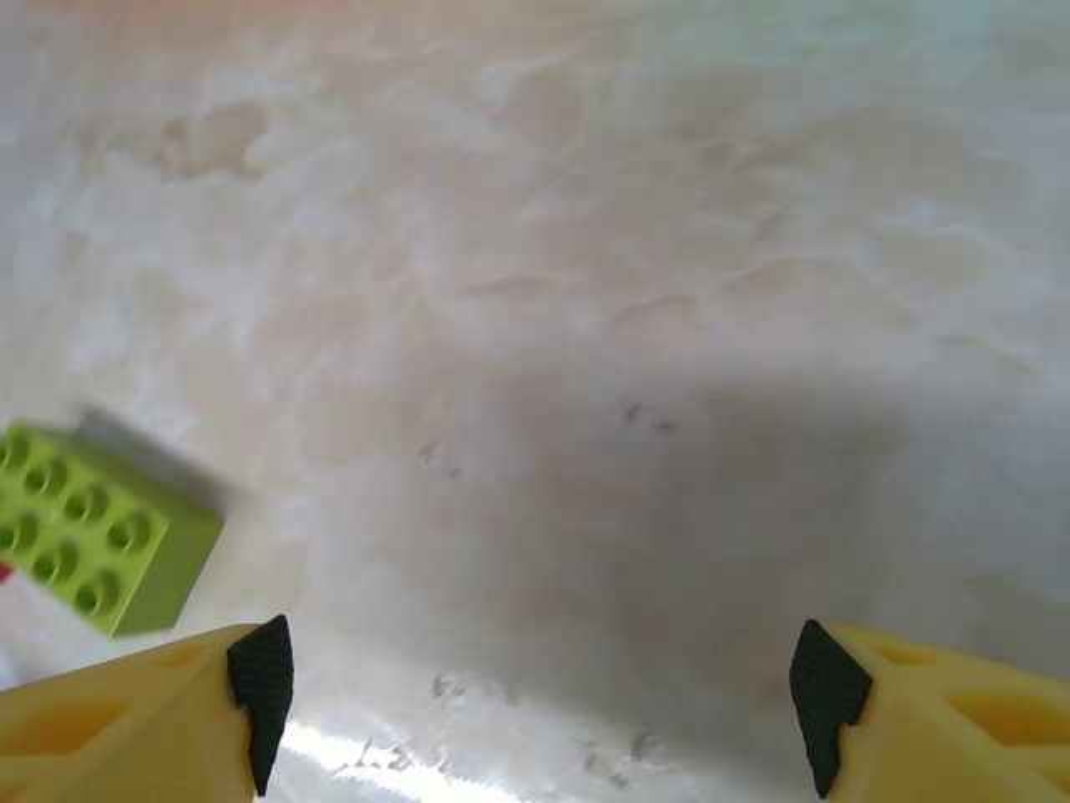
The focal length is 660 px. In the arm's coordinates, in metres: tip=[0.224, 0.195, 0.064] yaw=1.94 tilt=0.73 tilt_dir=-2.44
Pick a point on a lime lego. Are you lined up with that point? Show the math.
Lime lego: at (92, 526)
Spot straight below the gripper: (608, 623)
Gap right in the image: about -0.126 m
Gap up in the image: about 0.023 m
Image right, in the arm's axes = (cos(yaw), sin(yaw)) = (cos(1.94), sin(1.94)) = (-0.361, 0.933)
Image up, in the arm's axes = (-sin(yaw), cos(yaw)) = (-0.933, -0.361)
Move = gap right * image right + gap up * image up = -0.126 * (-0.361, 0.933) + 0.023 * (-0.933, -0.361) = (0.024, -0.126) m
New position = tip + move = (0.224, 0.195) + (0.024, -0.126) = (0.248, 0.069) m
Distance to move = sqrt(0.024^2 + (-0.126)^2) = 0.128 m
Lined up (within 0.02 m)? 0.128 >= 0.02, so no
